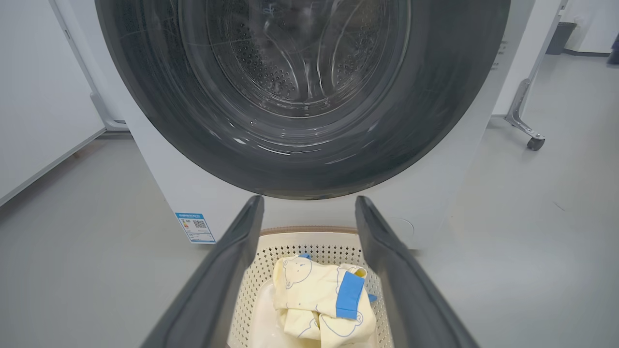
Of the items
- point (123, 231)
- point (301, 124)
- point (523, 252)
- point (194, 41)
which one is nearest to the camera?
point (194, 41)

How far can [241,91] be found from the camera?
1.264 feet

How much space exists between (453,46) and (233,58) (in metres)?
0.297

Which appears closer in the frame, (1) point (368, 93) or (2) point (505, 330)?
(1) point (368, 93)

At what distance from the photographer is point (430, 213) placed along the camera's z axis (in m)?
0.474

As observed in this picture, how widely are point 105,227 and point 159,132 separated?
53.4cm

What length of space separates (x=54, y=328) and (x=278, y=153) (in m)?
0.611

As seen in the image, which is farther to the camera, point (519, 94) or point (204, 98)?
point (519, 94)

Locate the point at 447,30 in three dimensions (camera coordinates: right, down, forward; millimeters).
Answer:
(153, -154, 260)

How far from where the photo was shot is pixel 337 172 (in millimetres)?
379

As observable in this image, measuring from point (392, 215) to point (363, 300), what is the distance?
17.6 cm

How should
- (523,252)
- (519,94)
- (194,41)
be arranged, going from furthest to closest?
(519,94)
(523,252)
(194,41)

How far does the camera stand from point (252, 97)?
15.50 inches

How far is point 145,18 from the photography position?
0.287m

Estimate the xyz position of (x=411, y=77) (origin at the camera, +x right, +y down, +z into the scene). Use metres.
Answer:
(0.130, -0.116, 0.302)

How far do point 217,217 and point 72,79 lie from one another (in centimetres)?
98.3

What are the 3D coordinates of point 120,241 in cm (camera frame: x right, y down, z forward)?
(-51.8, 20.2, 64.0)

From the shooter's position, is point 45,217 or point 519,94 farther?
point 519,94

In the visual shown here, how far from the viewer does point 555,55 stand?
2.333 metres

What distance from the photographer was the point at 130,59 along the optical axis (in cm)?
30.4

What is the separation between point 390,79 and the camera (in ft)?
1.086

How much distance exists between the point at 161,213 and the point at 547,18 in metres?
1.489

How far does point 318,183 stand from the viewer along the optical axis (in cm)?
39.2
